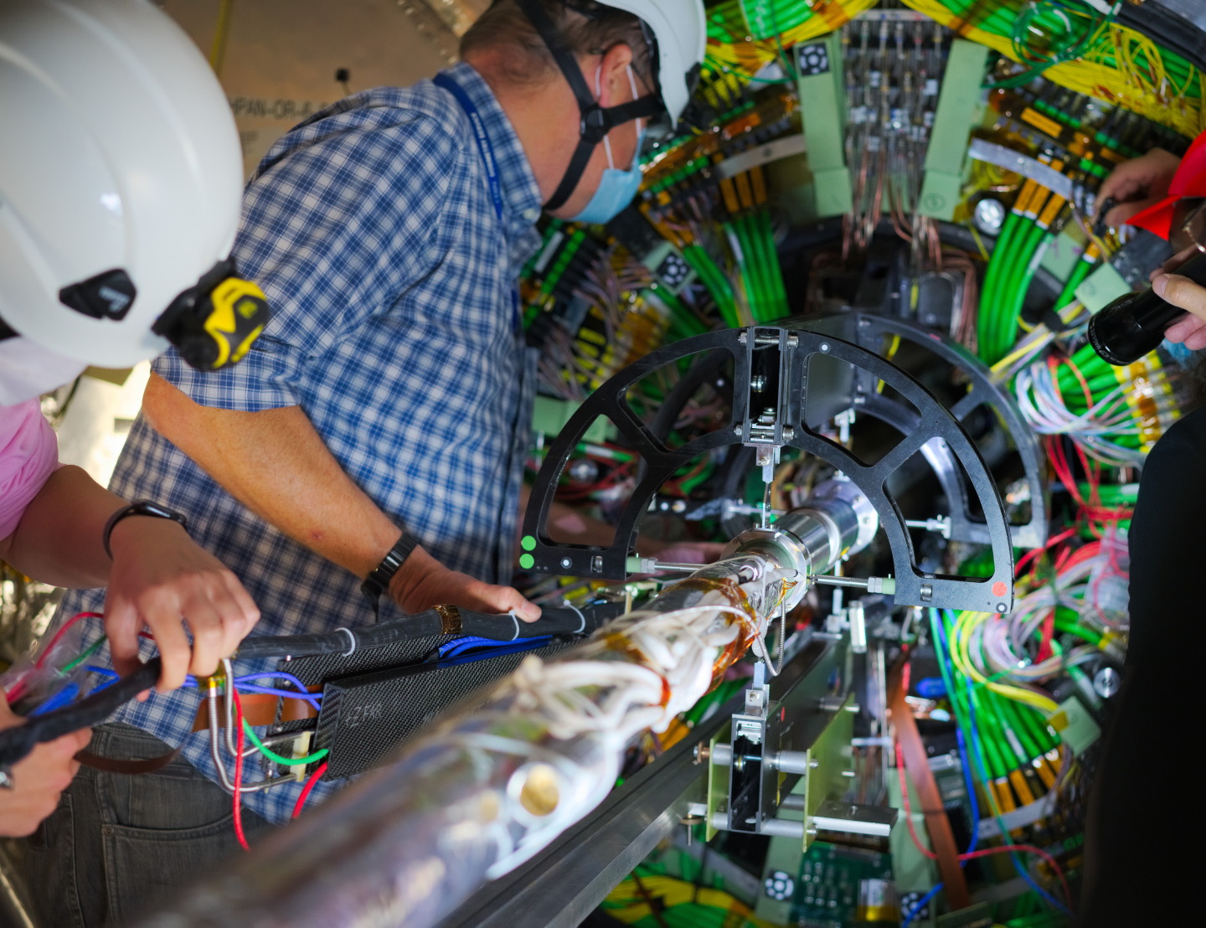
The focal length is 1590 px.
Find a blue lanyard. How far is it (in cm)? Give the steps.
Position in the image: (485, 161)
Opposite edges: (444, 74), (518, 327)
Size in the image = sqrt((518 - 444)^2 + (327 - 74)^2) = 264 px
Physical size: about 25.3 cm
Distance from the camera = focal length * physical size / size in the image = 1590 * 25.3 / 264 = 152.4 cm
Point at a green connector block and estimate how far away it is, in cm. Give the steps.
Position in the image: (824, 125)
Opposite edges: (819, 40), (833, 213)
Size in the image = sqrt((833 - 819)^2 + (213 - 40)^2) = 174 px
Physical size: about 18.3 cm
Distance from the camera = focal length * physical size / size in the image = 1590 * 18.3 / 174 = 167.2 cm
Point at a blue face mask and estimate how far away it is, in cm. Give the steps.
Position in the image: (614, 177)
Opposite edges: (603, 222), (631, 69)
Size in the image = sqrt((631 - 603)^2 + (222 - 69)^2) = 156 px
Physical size: about 16.1 cm
Distance from the camera = focal length * physical size / size in the image = 1590 * 16.1 / 156 = 164.1 cm
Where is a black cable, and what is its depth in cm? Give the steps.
Position in the image: (433, 627)
Opposite edges: (234, 653), (621, 610)
Size in the image = sqrt((621 - 234)^2 + (653 - 610)^2) = 389 px
Physical size: about 29.2 cm
Distance from the camera = focal length * physical size / size in the image = 1590 * 29.2 / 389 = 119.4 cm
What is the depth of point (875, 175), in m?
1.674
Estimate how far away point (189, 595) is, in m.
1.102
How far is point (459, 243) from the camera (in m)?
1.487
